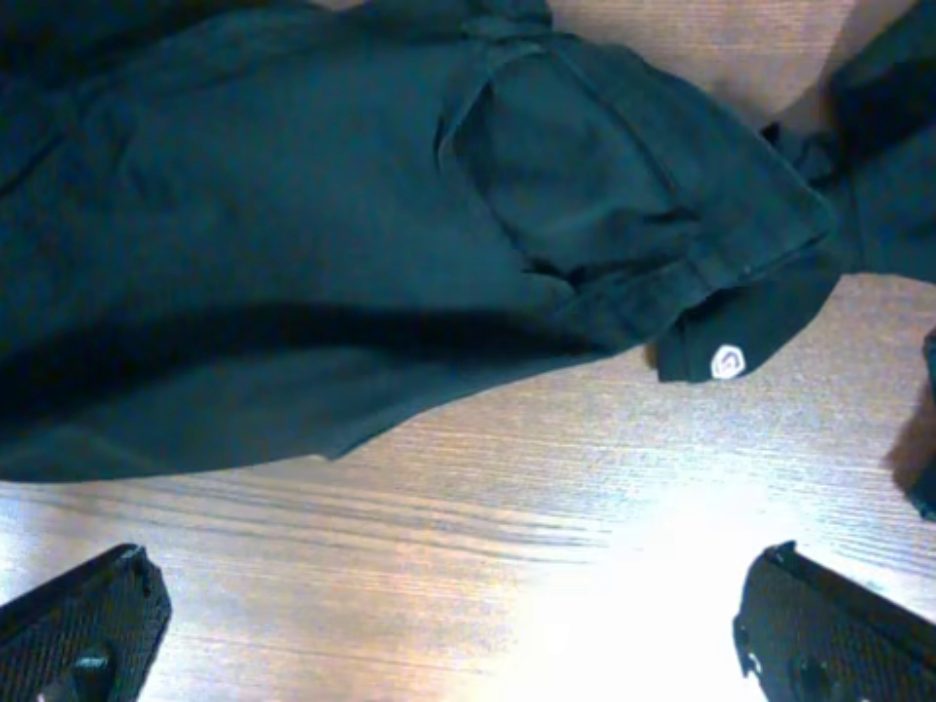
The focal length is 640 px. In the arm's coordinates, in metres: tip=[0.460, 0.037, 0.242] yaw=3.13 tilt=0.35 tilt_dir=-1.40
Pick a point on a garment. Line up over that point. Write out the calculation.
Garment: pixel (250, 231)
Where the gripper would land: (482, 379)
Offset right in the picture ≈ -0.124 m
Offset up in the picture ≈ 0.076 m
Picture right, in the arm's axes = (cos(yaw), sin(yaw)) = (cos(3.13), sin(3.13)) = (-1.000, 0.012)
Picture up, in the arm's axes = (-sin(yaw), cos(yaw)) = (-0.012, -1.000)
Move = offset right · picture right + offset up · picture up = -0.124 · (-1.000, 0.012) + 0.076 · (-0.012, -1.000) = (0.123, -0.077) m
Target = tip + move = (0.460, 0.037) + (0.123, -0.077) = (0.583, -0.040) m
Length of the move = √(0.123² + (-0.077)²) = 0.145 m
Lined up before moving (within 0.02 m)? 0.145 ≥ 0.02, so no
